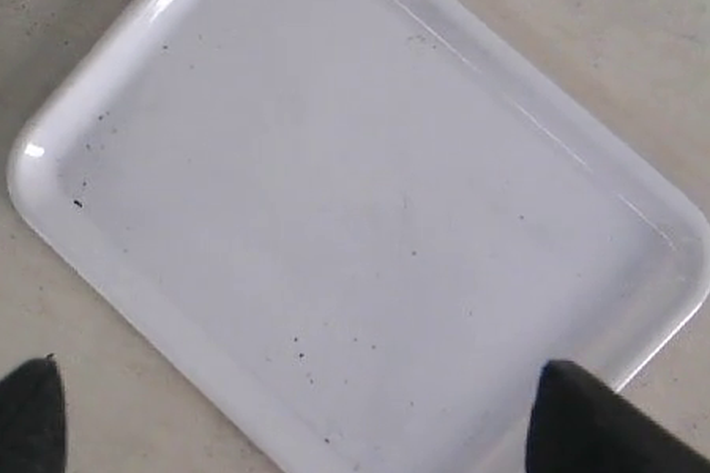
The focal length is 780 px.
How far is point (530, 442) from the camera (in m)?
0.103
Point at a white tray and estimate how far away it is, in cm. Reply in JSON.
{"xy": [357, 216], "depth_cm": 33.4}
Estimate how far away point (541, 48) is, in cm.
32.6
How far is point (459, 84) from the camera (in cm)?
32.8
